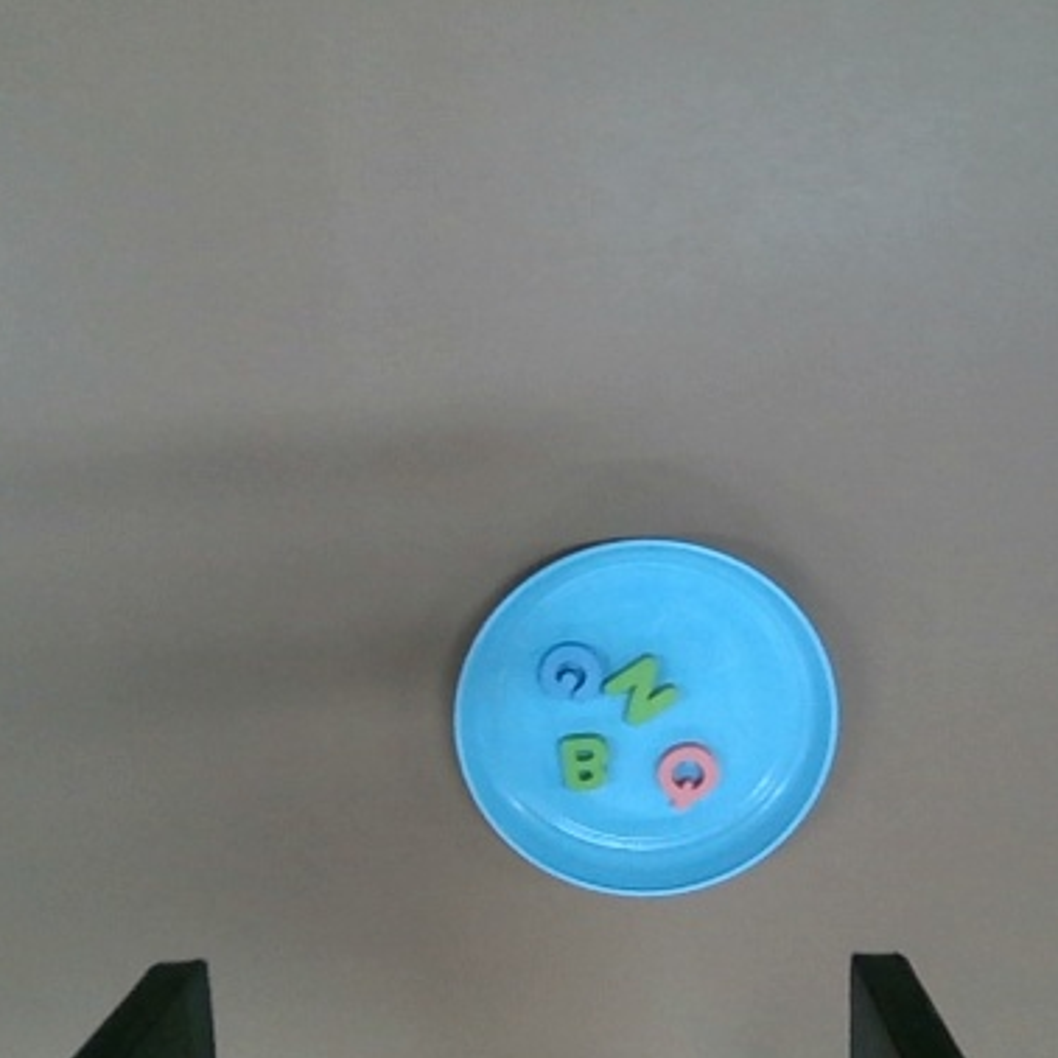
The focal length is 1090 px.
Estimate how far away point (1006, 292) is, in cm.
52.8
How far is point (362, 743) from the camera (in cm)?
58.6
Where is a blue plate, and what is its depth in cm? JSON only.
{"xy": [647, 695], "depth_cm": 57.1}
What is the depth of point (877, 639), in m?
0.573
